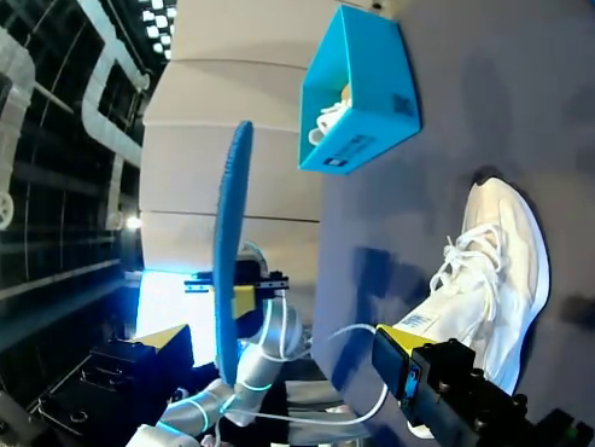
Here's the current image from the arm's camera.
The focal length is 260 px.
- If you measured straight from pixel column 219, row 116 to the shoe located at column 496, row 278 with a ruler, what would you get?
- 1.89 meters.
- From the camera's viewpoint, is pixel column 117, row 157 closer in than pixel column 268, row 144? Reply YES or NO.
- NO.
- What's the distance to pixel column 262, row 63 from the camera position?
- 1.96 meters.
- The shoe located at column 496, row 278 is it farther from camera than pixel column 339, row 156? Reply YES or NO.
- NO.
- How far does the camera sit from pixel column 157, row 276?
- 1.71 meters.
